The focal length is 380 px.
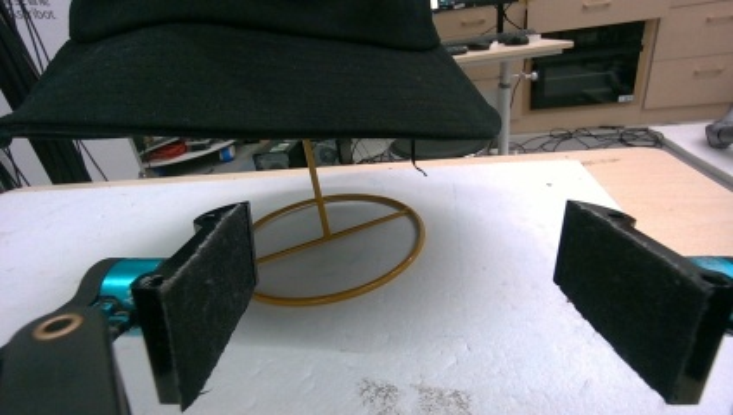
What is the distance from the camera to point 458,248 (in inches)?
10.67

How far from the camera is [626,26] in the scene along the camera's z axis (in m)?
2.197

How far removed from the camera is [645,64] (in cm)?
223.2

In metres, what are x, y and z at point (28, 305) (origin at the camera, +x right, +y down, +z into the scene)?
(-0.254, 0.074, 0.281)

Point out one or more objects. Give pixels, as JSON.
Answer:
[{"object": "thin gold wire stand", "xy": [334, 251]}]

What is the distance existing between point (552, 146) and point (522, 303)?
2.325 m

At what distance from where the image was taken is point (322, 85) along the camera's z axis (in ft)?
0.481

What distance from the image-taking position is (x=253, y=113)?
12.6cm

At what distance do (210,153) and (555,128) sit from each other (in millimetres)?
2449

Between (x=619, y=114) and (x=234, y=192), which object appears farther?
(x=619, y=114)

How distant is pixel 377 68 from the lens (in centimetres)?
17.1

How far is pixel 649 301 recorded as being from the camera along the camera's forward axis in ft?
0.236

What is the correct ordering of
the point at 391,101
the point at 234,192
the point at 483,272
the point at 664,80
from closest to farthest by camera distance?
the point at 391,101
the point at 483,272
the point at 234,192
the point at 664,80

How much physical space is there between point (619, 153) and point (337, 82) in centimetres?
39.6

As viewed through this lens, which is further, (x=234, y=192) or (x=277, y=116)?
(x=234, y=192)

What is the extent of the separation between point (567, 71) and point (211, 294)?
2802mm

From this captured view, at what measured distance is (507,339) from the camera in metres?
0.191

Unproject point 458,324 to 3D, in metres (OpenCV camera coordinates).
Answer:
(0.051, 0.064, 0.205)
